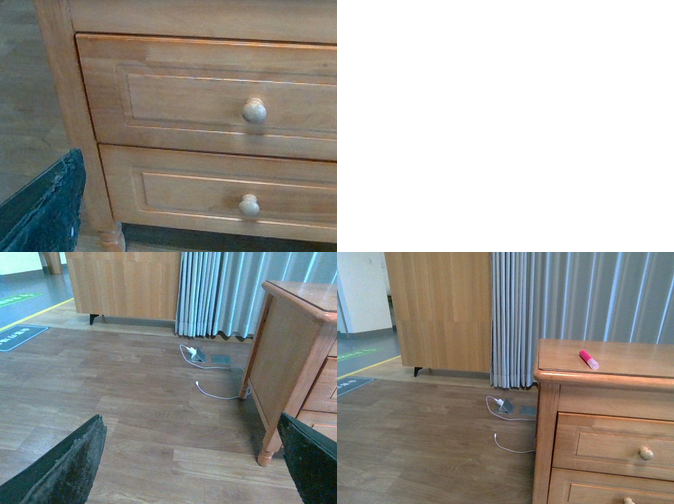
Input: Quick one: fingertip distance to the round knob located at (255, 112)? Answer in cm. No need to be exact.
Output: around 33 cm
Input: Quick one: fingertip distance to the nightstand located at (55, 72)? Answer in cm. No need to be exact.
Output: around 39 cm
